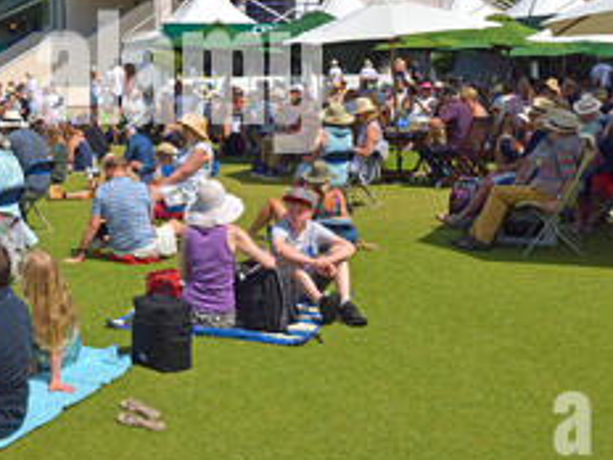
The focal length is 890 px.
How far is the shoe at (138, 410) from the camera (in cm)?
477.7
